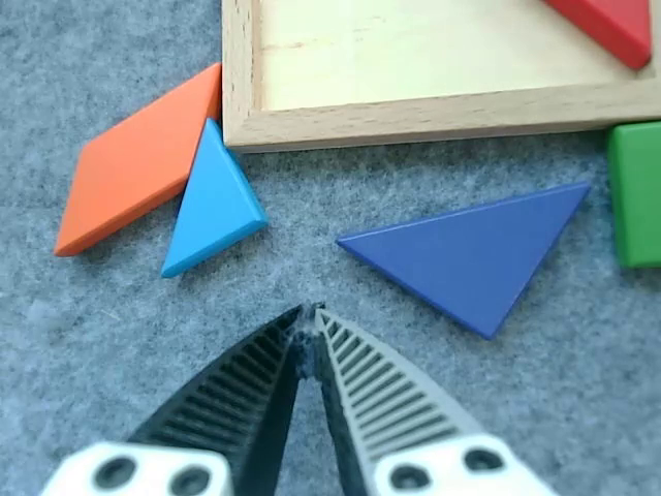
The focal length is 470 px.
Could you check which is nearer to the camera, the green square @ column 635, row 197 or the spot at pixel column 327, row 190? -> green square @ column 635, row 197
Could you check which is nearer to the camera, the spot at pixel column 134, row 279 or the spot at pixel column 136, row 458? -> spot at pixel column 136, row 458
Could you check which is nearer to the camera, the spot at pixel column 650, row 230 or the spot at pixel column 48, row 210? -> spot at pixel column 650, row 230
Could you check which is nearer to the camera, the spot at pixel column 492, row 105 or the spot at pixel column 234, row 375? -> spot at pixel column 234, row 375
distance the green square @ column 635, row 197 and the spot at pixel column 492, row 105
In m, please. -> 0.041
